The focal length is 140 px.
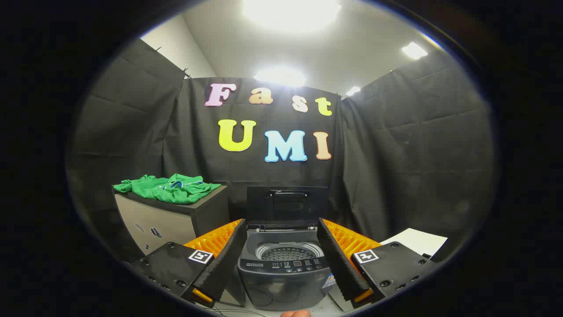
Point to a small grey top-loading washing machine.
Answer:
(283, 268)

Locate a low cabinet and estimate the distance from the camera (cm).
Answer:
[176, 220], 25.1 cm

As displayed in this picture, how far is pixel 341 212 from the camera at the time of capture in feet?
4.050

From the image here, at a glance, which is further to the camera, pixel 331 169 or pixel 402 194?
pixel 331 169

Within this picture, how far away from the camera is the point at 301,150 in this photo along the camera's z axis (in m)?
1.245

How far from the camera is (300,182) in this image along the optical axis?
3.956 ft

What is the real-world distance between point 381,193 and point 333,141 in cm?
73.1

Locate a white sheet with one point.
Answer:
(415, 241)

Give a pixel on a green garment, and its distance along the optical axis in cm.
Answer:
(169, 188), 29.8 cm

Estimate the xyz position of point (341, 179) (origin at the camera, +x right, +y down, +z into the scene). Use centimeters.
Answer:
(51.9, 15.7, 126.5)

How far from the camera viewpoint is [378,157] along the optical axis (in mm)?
961

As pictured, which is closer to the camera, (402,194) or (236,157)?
(402,194)

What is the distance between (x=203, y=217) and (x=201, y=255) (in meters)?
0.303

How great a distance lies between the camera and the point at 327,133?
1343 mm

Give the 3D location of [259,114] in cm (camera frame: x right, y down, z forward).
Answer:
(-23.2, -52.6, 122.7)

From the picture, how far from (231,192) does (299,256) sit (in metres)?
0.758

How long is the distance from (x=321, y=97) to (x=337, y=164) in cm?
85.1

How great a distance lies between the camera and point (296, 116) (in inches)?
50.58

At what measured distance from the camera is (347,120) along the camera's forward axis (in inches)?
51.64

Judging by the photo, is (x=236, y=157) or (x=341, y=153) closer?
(x=236, y=157)

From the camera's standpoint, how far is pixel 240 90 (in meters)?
1.210
